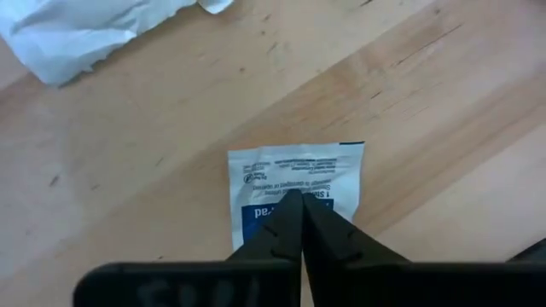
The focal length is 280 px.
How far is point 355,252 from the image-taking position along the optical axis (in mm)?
62

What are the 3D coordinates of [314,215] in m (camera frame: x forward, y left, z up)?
(0.084, -0.012, -0.018)

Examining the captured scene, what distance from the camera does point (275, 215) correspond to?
0.083 m

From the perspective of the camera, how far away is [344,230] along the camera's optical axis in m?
0.073

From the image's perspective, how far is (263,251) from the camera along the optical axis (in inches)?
2.43

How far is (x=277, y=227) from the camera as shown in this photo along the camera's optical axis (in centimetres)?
7.5

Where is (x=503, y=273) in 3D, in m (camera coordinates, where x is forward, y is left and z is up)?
(0.036, -0.030, -0.015)

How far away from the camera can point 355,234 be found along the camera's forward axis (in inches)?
2.79

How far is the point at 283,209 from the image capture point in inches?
3.48

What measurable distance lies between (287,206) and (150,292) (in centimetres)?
5.8

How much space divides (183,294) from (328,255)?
40 millimetres

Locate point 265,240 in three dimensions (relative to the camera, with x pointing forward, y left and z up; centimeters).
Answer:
(6.8, 0.2, -2.0)

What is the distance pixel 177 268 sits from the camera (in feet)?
0.118

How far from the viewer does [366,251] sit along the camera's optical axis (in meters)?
0.063
